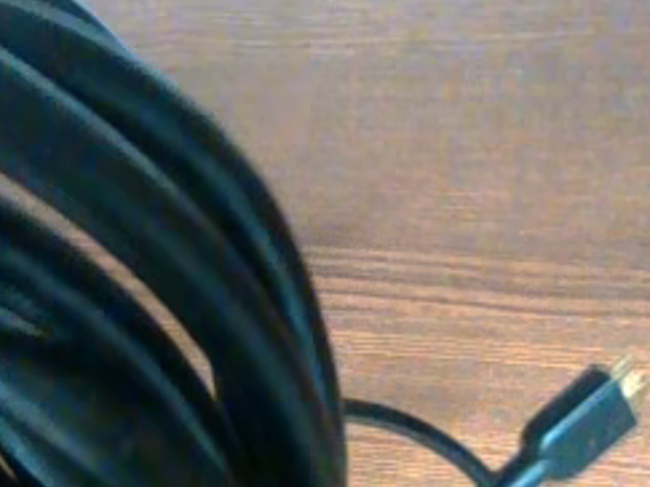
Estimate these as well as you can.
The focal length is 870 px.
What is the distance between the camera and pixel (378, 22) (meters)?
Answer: approx. 0.546 m
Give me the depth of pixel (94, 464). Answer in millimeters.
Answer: approx. 70 mm
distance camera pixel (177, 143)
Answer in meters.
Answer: approx. 0.078 m
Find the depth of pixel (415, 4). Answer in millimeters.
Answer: approx. 548 mm
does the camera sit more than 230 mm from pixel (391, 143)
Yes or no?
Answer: yes
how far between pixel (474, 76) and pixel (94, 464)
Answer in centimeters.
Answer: approx. 46.7 cm
